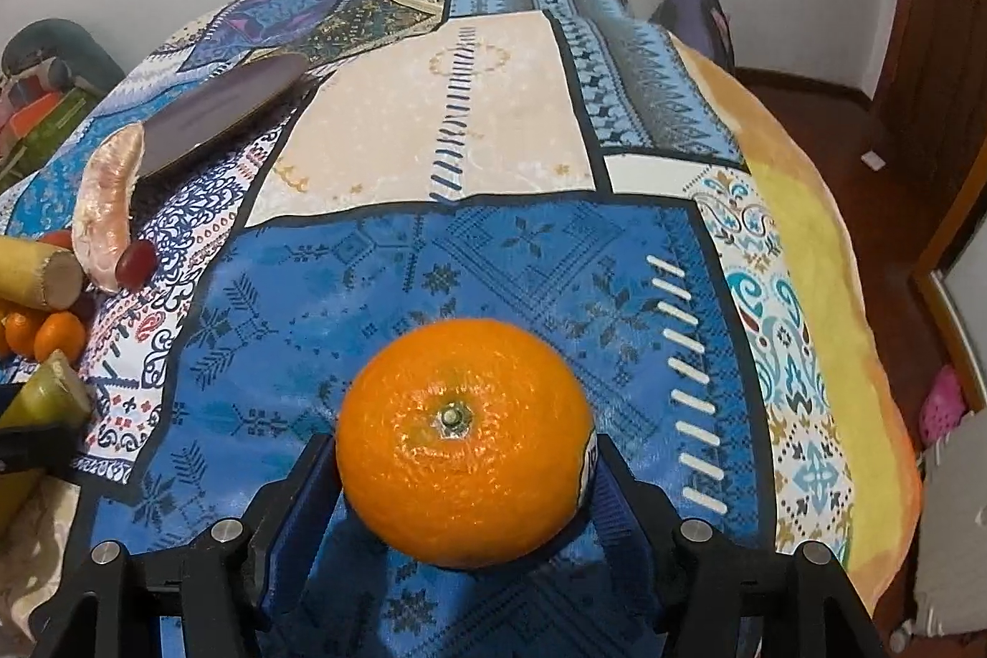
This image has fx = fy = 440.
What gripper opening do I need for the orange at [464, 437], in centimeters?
5.8 cm
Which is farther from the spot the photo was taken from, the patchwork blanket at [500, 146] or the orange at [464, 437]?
the patchwork blanket
